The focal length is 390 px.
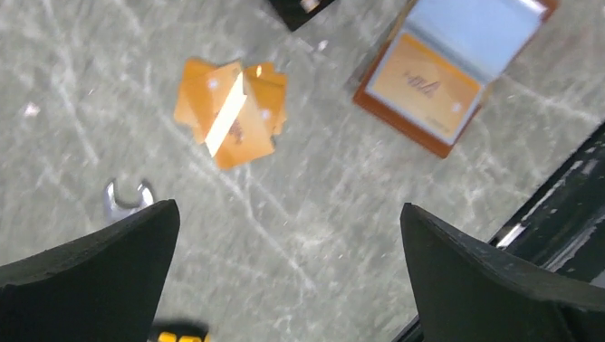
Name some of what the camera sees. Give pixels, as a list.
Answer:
- wrench [122,213]

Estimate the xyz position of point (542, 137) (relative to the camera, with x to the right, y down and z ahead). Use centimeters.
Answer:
(22.6, -3.2, 36.4)

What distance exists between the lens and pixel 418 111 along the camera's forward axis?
0.330m

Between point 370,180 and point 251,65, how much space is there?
15.3 centimetres

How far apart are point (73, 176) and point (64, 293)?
328 mm

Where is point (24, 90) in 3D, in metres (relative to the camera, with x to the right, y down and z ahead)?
(-0.239, -0.069, 0.333)

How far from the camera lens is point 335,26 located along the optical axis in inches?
12.69

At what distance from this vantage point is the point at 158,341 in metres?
0.409

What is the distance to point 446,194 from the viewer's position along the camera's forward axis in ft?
1.253

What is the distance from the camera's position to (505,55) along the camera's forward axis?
0.322m

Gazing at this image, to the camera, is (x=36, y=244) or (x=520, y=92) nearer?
(x=520, y=92)

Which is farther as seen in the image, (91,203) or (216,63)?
(91,203)

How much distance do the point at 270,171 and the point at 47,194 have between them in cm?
21.2

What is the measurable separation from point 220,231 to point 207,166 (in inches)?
2.73

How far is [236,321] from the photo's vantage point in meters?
0.430

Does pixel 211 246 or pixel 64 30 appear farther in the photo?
pixel 211 246

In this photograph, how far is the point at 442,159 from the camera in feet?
1.210

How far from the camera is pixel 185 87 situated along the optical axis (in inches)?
13.08
